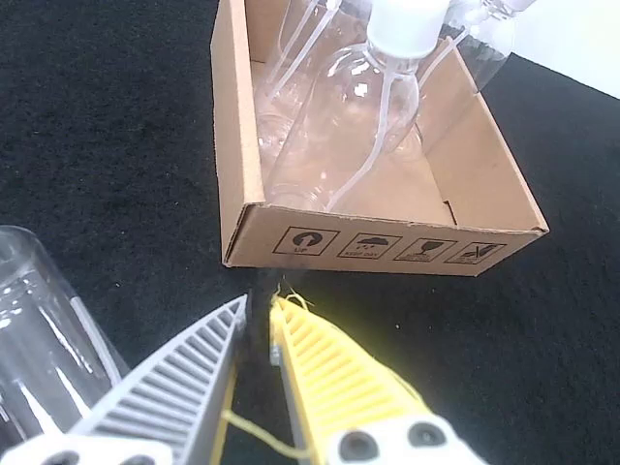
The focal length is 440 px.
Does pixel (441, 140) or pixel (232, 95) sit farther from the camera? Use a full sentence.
Of pixel (441, 140) and pixel (232, 95), the more distant from the viewpoint is pixel (441, 140).
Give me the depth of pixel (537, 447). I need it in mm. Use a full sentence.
Along the camera's viewing axis, pixel (537, 447) is 216mm out.
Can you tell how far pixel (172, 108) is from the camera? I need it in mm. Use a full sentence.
Relative to the camera, pixel (172, 108) sits at a depth of 245mm.
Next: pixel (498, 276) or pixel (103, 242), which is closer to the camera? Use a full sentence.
In this photo, of pixel (498, 276) and pixel (103, 242), the one closer to the camera is pixel (103, 242).
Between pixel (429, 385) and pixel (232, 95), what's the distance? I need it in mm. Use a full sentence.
The straight-line distance between pixel (429, 385) and pixel (232, 95) is 167mm.
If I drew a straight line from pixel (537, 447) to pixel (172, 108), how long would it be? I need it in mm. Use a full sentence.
Pixel (537, 447) and pixel (172, 108) are 258mm apart.
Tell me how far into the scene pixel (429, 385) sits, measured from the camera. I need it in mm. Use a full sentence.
Judging by eye, pixel (429, 385) is 213mm from the camera.
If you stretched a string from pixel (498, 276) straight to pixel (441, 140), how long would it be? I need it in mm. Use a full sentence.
The distance separating pixel (498, 276) and pixel (441, 140) is roughly 94mm.
